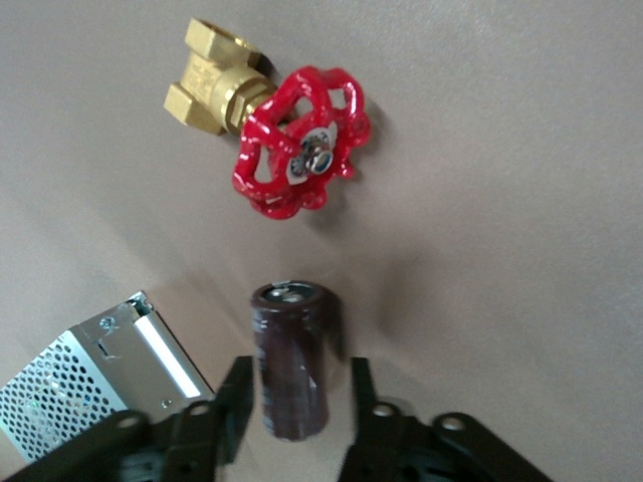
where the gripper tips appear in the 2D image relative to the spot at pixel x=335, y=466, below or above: above
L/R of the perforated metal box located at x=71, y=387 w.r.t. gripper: left
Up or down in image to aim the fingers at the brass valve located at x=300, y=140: up
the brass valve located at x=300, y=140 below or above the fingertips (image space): above
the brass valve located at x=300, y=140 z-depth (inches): 4.3
